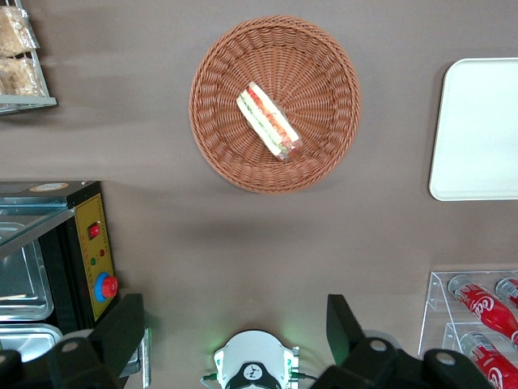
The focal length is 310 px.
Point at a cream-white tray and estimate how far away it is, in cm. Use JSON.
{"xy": [477, 130], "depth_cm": 60.1}
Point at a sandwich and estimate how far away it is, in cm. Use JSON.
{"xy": [269, 121], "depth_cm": 50.4}
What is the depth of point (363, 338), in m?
0.112
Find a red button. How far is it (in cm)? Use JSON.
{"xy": [94, 230], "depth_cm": 59.2}
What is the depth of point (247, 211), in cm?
65.2
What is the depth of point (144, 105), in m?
0.589
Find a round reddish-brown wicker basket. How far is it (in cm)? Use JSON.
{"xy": [218, 138], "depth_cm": 58.8}
